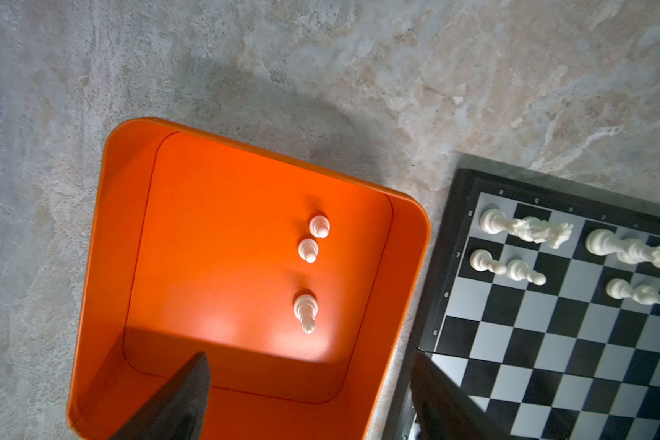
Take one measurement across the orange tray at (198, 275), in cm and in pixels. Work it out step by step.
Physical span ≈ 18.5 cm
Opposite edges: (86, 273), (403, 319)
Apparent span = √((403 − 86)² + (319 − 273)²) = 320 px
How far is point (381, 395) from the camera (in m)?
0.238
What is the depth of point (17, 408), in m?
0.208
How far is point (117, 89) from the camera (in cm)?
17.9
